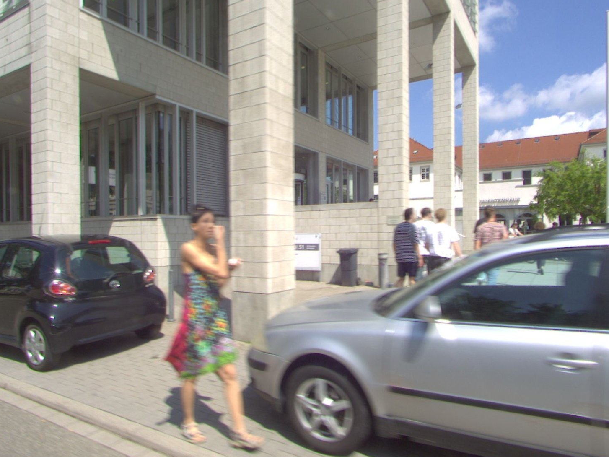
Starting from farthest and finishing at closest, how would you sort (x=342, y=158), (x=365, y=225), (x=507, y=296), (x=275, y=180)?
(x=342, y=158), (x=365, y=225), (x=275, y=180), (x=507, y=296)

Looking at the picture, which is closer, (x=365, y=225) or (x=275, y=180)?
(x=275, y=180)

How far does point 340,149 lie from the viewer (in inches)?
756

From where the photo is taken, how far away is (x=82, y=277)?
479cm

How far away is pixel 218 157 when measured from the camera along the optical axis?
501 inches

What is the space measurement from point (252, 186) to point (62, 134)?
533cm

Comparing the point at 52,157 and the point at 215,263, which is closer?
the point at 215,263

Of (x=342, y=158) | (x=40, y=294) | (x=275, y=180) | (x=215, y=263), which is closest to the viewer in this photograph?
(x=215, y=263)

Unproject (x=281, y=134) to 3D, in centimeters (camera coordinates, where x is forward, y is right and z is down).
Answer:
(562, -32, -123)

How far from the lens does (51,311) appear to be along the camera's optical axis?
4382 mm

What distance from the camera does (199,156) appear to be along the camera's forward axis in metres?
12.1

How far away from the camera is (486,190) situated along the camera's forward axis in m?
44.1

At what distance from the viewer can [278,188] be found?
5.56m

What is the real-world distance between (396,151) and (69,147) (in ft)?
24.0

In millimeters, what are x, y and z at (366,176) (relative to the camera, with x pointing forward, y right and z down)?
(22158, 3325, -2698)

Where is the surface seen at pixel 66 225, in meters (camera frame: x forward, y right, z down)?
(8.48, -4.90, -0.05)

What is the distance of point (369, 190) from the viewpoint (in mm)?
22102

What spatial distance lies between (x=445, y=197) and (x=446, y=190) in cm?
24

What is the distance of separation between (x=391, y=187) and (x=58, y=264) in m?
7.60

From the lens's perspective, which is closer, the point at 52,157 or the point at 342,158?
the point at 52,157

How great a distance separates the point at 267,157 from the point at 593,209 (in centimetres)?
2386

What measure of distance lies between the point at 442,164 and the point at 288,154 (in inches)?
416

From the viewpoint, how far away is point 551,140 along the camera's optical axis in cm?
6611
